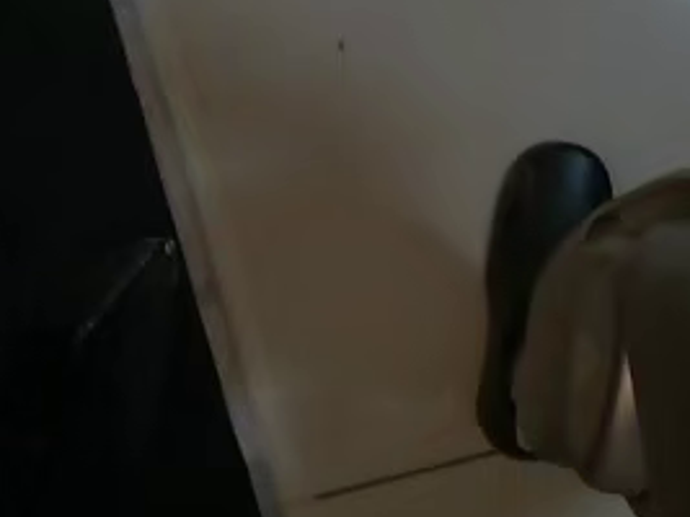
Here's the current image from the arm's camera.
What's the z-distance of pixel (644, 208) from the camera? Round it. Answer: approximately 35 centimetres
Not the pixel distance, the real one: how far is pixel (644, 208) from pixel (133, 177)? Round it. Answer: approximately 38 centimetres
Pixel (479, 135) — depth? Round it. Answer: approximately 64 centimetres
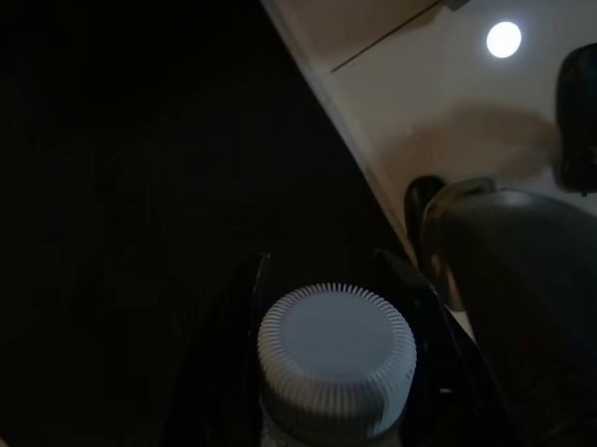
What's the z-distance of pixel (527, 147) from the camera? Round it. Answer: approximately 56 centimetres
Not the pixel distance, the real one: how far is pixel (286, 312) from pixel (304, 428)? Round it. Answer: approximately 2 centimetres
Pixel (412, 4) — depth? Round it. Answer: approximately 55 centimetres
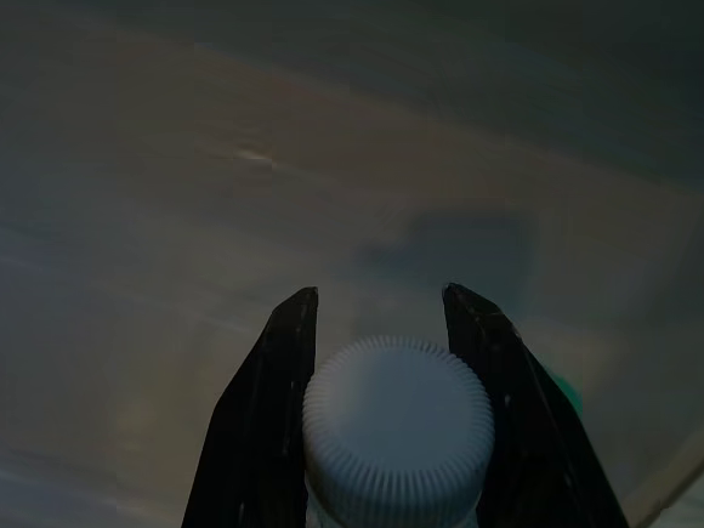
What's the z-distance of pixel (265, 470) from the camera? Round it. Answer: approximately 7 centimetres
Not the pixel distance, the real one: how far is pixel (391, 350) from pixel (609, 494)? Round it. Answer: approximately 4 centimetres
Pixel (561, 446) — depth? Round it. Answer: approximately 7 centimetres
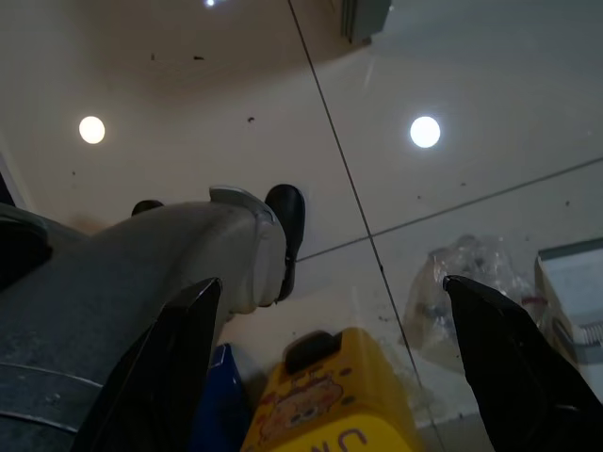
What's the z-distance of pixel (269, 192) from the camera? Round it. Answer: approximately 65 centimetres
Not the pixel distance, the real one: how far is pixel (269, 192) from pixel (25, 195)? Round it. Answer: approximately 44 centimetres
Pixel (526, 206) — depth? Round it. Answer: approximately 58 centimetres
